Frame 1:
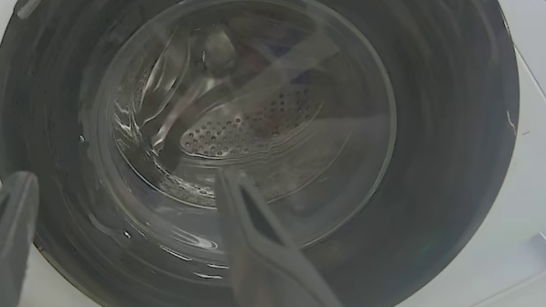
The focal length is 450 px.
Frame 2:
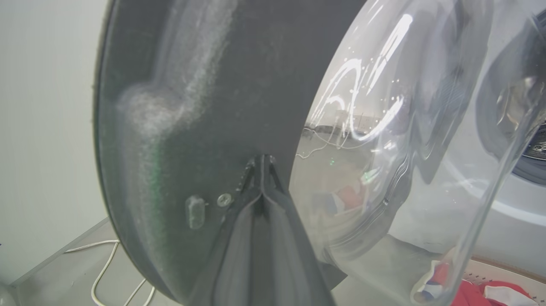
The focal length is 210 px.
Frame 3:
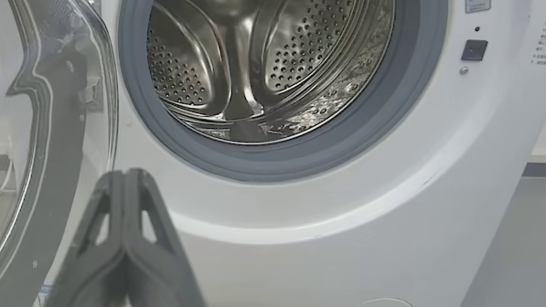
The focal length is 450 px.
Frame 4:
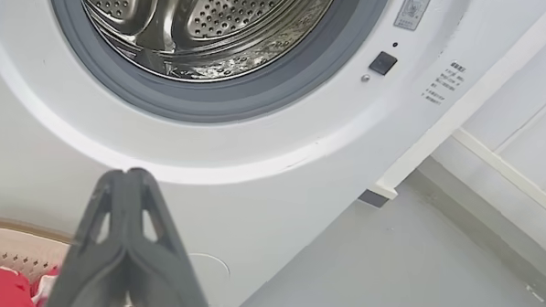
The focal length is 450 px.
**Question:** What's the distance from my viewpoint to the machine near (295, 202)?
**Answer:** 620 mm

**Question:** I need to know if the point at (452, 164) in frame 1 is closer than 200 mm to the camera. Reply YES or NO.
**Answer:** NO

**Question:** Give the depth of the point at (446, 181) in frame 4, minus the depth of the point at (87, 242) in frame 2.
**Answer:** 1414 mm

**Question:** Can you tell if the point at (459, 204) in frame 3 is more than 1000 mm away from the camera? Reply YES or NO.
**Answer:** NO

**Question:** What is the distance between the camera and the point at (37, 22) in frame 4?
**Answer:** 418 mm

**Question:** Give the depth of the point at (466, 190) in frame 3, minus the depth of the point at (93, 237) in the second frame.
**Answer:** -117 mm

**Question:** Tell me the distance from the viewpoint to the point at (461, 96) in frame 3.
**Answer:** 569 mm

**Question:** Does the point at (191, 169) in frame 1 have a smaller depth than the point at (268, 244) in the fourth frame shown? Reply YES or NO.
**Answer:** YES

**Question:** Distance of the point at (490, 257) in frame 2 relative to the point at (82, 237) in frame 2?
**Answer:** 1187 mm

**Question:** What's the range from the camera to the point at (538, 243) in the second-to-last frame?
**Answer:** 1134 mm

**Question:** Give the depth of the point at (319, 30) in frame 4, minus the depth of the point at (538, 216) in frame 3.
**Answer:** -710 mm

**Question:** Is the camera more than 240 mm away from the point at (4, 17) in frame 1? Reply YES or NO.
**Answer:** YES

